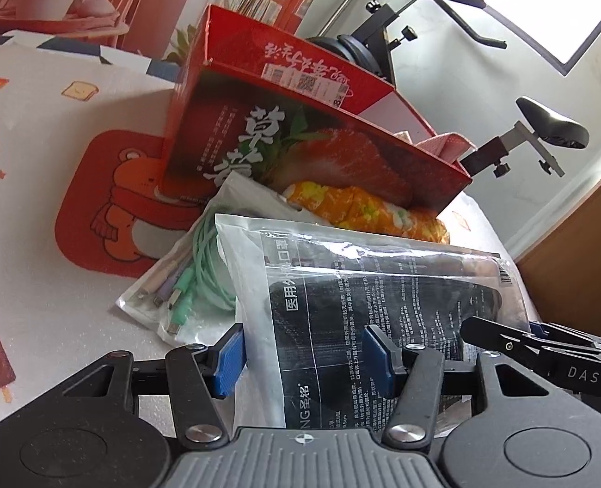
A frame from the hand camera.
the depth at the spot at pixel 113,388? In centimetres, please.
7.1 cm
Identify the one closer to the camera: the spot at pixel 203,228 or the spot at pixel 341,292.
The spot at pixel 341,292
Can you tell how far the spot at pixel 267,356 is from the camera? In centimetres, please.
14.5 cm
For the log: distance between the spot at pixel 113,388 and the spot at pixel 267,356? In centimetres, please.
8.2 cm
